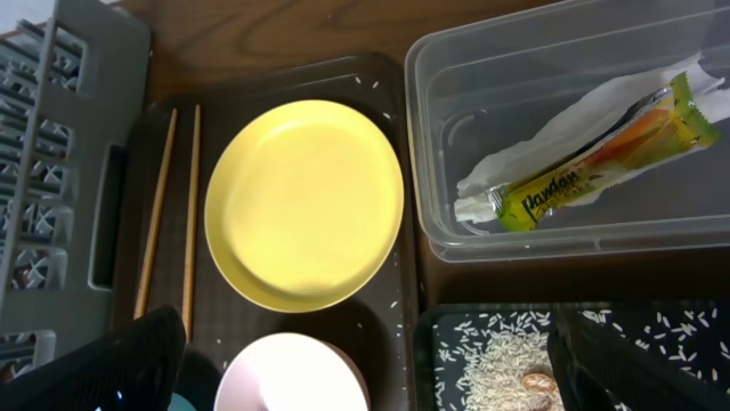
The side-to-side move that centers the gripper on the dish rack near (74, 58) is 287 millimetres to the left.
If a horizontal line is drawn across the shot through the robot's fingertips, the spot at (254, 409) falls below it.
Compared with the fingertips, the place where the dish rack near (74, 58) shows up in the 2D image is higher.
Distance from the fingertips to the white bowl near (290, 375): 242 millimetres.
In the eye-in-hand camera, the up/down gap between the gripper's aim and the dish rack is 51 millimetres up.
